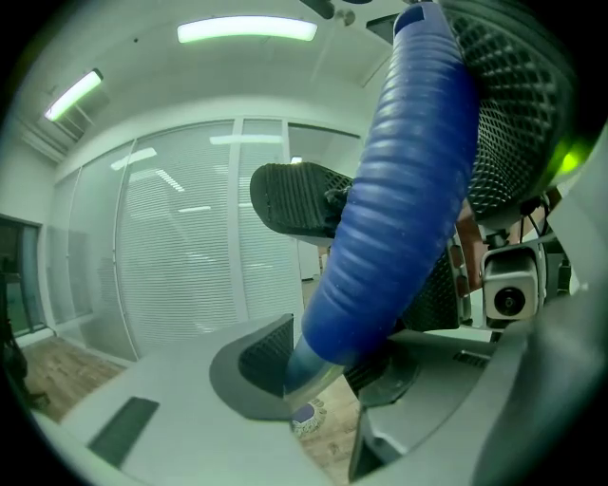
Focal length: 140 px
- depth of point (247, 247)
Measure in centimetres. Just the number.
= 105.9
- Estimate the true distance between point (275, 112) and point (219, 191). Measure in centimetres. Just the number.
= 104.7
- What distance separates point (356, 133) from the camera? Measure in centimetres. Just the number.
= 146.4
